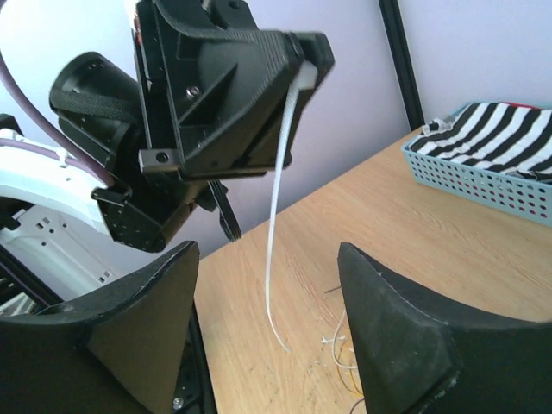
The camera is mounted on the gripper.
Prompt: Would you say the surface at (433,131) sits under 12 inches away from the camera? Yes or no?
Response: No.

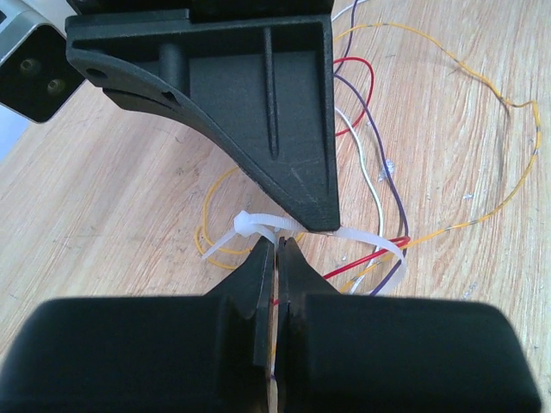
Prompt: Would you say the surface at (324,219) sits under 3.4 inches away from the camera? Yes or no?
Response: No.

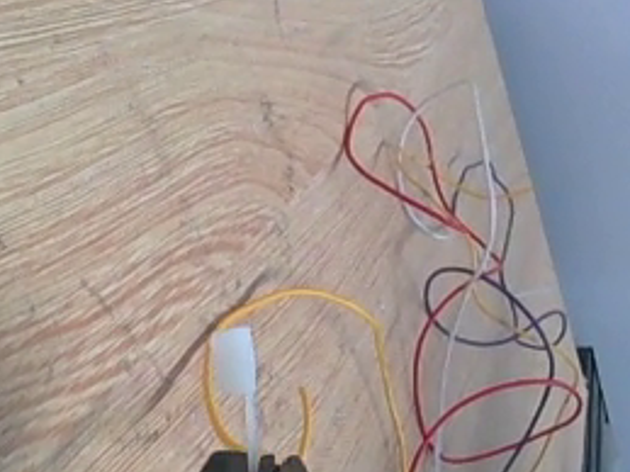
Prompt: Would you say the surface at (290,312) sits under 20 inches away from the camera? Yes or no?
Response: Yes.

